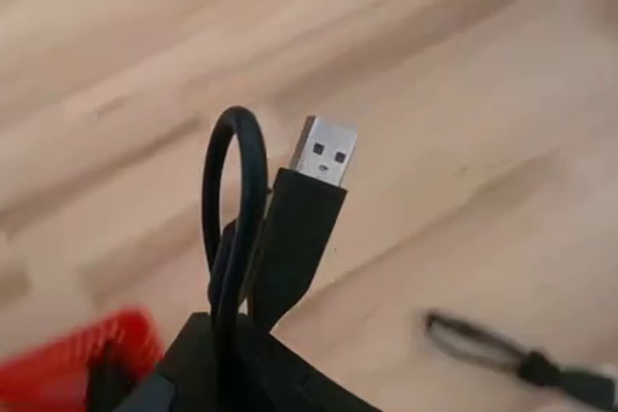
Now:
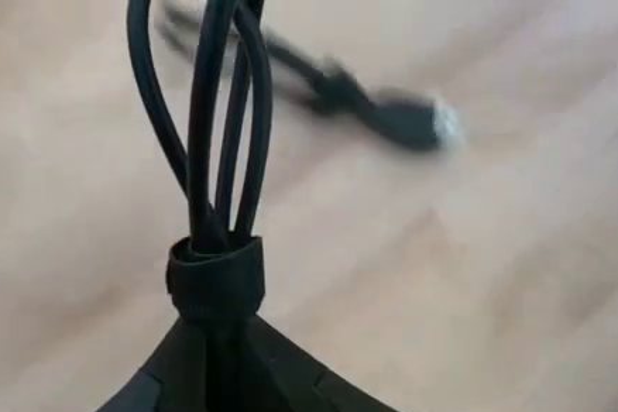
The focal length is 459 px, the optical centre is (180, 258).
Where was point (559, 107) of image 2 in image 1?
out of view
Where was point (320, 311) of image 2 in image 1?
out of view
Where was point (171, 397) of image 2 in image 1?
on the gripper
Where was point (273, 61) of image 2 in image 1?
[482, 343]
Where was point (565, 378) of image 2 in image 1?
out of view
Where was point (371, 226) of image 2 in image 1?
out of view
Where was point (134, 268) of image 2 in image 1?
out of view
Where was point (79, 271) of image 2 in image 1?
out of view
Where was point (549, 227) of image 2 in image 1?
out of view
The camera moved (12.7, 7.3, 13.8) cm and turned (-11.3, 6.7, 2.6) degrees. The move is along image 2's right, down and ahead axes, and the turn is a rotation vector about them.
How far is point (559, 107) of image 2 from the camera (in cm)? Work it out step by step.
Same point in image 1: out of view, so can't triangulate
Depth ≈ 21.8 cm
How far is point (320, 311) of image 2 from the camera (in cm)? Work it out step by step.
Same point in image 1: out of view, so can't triangulate
Depth ≈ 20.1 cm
